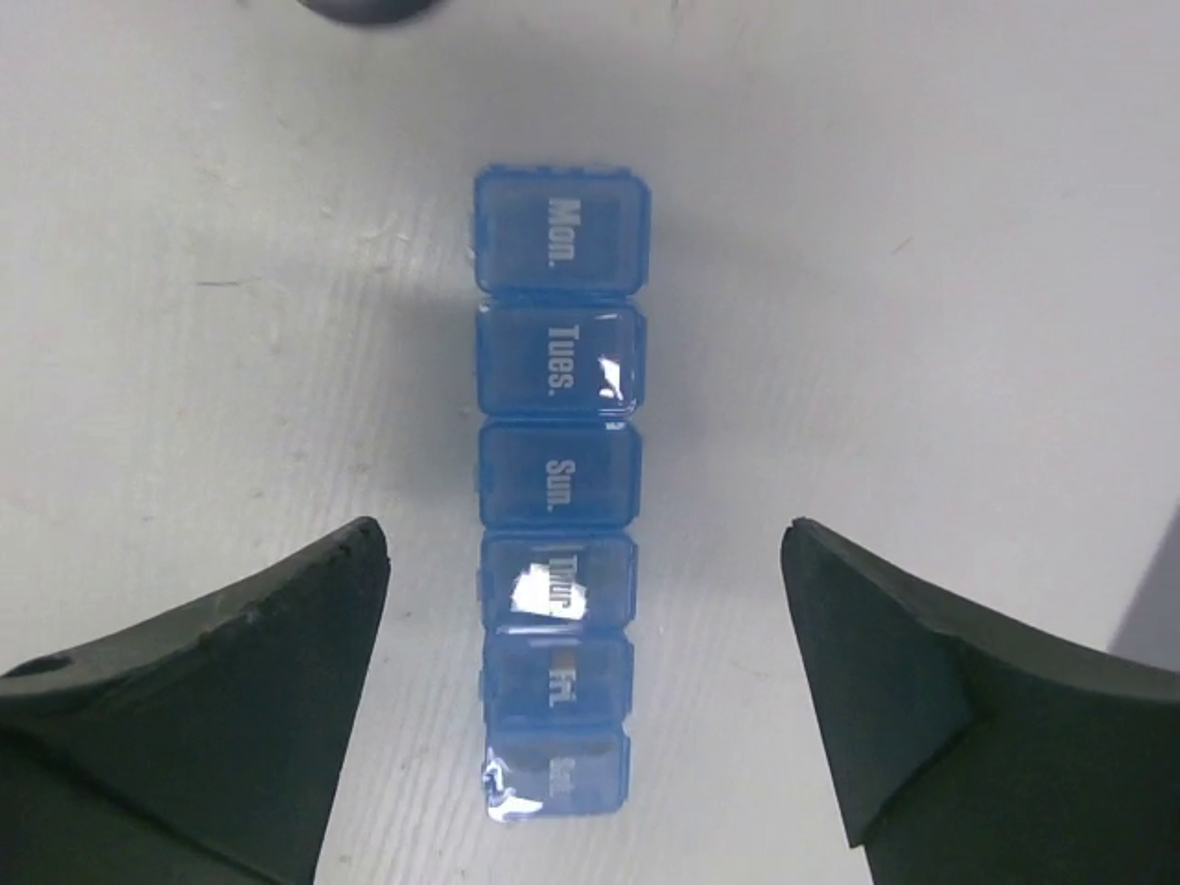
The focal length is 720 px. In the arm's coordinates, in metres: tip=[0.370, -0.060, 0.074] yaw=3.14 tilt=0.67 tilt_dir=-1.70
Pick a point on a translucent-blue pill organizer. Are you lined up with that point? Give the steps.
Translucent-blue pill organizer: pixel (559, 489)
Going straight down, the gripper lands at: (574, 491)
Offset right in the image ≈ -0.004 m
Offset up in the image ≈ 0.001 m
Image right, in the arm's axes = (cos(yaw), sin(yaw)) = (cos(3.14), sin(3.14)) = (-1.000, 0.002)
Image up, in the arm's axes = (-sin(yaw), cos(yaw)) = (-0.002, -1.000)
Move = offset right × image right + offset up × image up = -0.004 × (-1.000, 0.002) + 0.001 × (-0.002, -1.000) = (0.004, -0.001) m
Goal = tip + move = (0.370, -0.060) + (0.004, -0.001) = (0.374, -0.061) m
Length of the move = √(0.004² + (-0.001)²) = 0.004 m
Lined up (within 0.02 m)? 0.004 < 0.02, so yes
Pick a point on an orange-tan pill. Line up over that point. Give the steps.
Orange-tan pill: pixel (565, 655)
Going straight down, the gripper lands at: (574, 491)
Offset right in the image ≈ -0.003 m
Offset up in the image ≈ -0.044 m
Image right, in the arm's axes = (cos(yaw), sin(yaw)) = (cos(3.14), sin(3.14)) = (-1.000, 0.002)
Image up, in the arm's axes = (-sin(yaw), cos(yaw)) = (-0.002, -1.000)
Move = offset right × image right + offset up × image up = -0.003 × (-1.000, 0.002) + (-0.044) × (-0.002, -1.000) = (0.003, 0.044) m
Goal = tip + move = (0.370, -0.060) + (0.003, 0.044) = (0.373, -0.016) m
Length of the move = √(0.003² + 0.044²) = 0.044 m
Lined up to begin with (within 0.02 m)? 0.044 ≥ 0.02, so no
